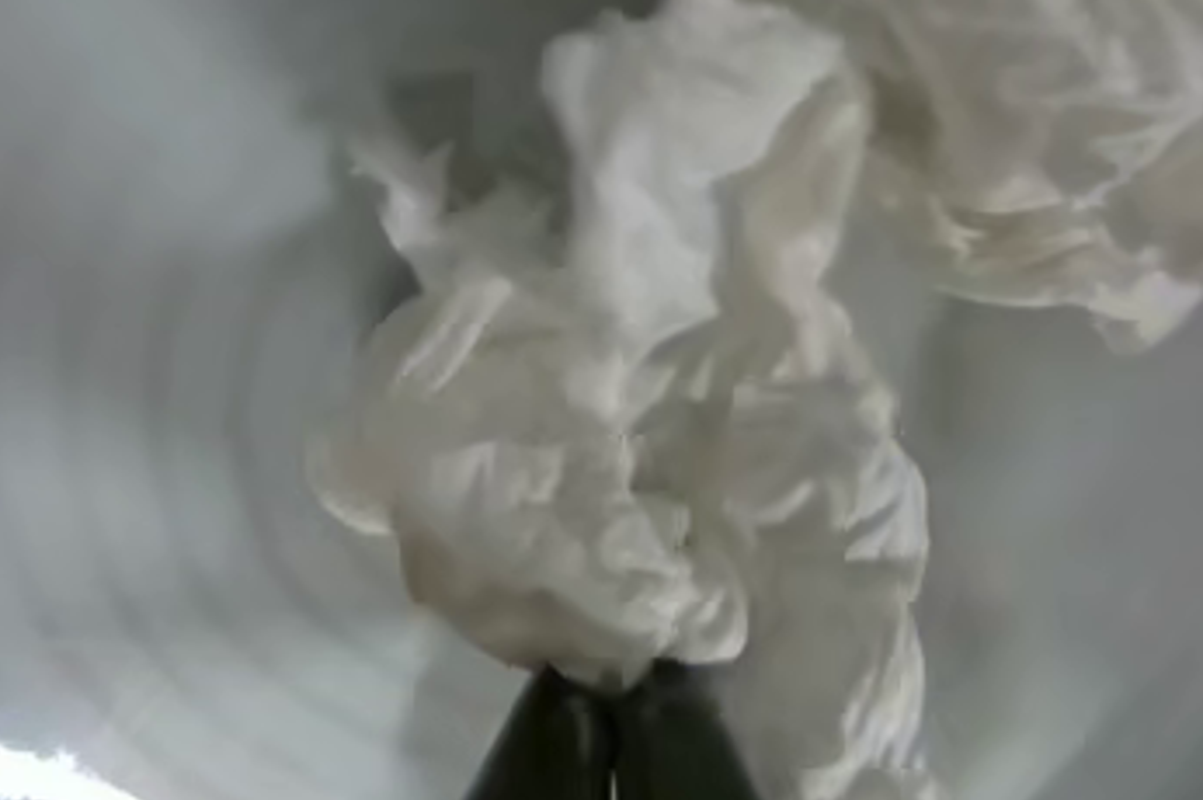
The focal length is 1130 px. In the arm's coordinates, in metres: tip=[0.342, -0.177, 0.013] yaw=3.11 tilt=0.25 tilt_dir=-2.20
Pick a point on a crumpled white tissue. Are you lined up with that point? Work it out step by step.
Crumpled white tissue: pixel (638, 405)
Where the gripper would land: (589, 577)
Offset right in the image ~ 0.002 m
Offset up in the image ~ 0.022 m
Image right, in the arm's axes = (cos(yaw), sin(yaw)) = (cos(3.11), sin(3.11)) = (-1.000, 0.032)
Image up, in the arm's axes = (-sin(yaw), cos(yaw)) = (-0.032, -1.000)
Move = offset right * image right + offset up * image up = 0.002 * (-1.000, 0.032) + 0.022 * (-0.032, -1.000) = (-0.003, -0.022) m
Goal = tip + move = (0.342, -0.177) + (-0.003, -0.022) = (0.339, -0.199) m
Distance to move = sqrt((-0.003)**2 + (-0.022)**2) = 0.022 m
Lined up (within 0.02 m)? 0.022 >= 0.02, so no
